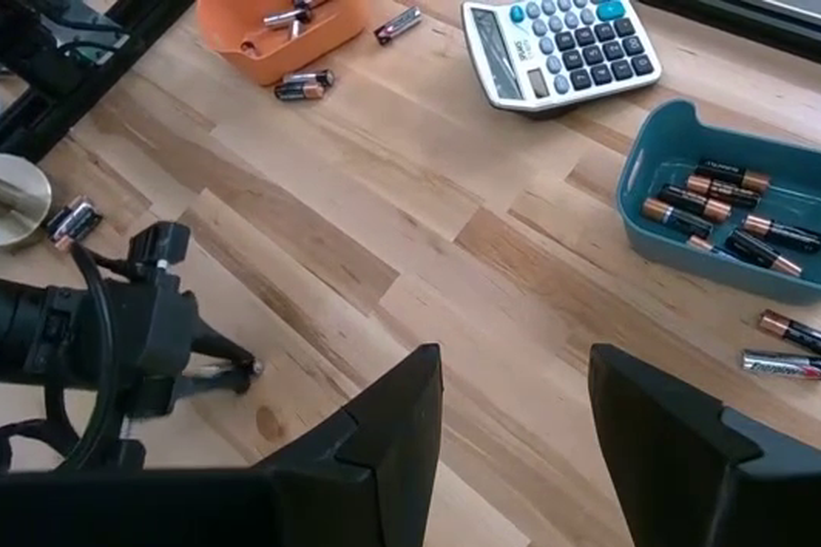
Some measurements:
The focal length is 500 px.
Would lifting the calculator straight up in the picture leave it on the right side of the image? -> Yes
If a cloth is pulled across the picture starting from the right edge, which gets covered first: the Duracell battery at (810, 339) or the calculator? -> The Duracell battery
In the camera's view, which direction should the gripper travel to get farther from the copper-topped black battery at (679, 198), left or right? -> Left
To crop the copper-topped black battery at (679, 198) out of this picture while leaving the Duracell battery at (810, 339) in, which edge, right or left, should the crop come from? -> Left
